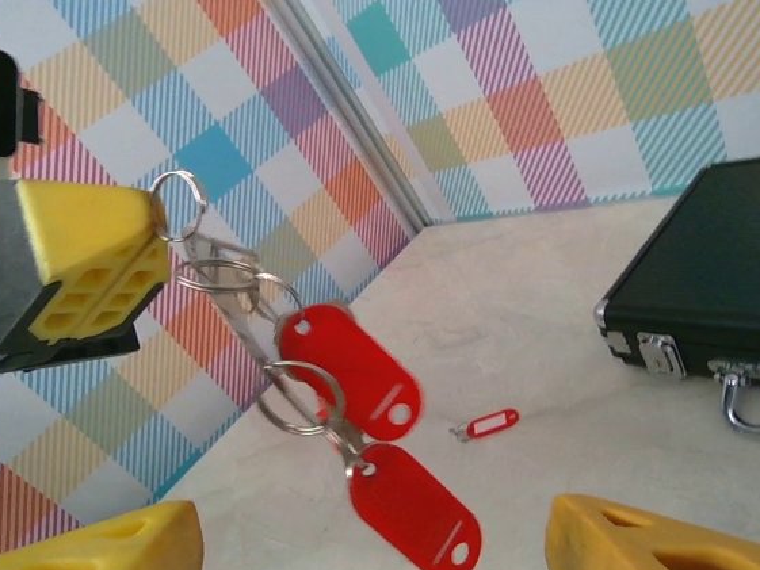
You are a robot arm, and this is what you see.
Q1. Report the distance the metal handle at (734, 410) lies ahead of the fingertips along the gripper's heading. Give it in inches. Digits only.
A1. 8.5

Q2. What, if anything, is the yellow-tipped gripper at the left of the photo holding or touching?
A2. It is holding a metal ring with linked rings and red tags hanging from it.

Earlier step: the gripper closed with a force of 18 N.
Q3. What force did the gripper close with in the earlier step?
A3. 18 N

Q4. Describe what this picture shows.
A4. A yellow-tipped gripper at the left dangles metal rings with red key tags above a pale surface, where a small red tag and a black case with metal fittings sit in front of colourful checked walls.

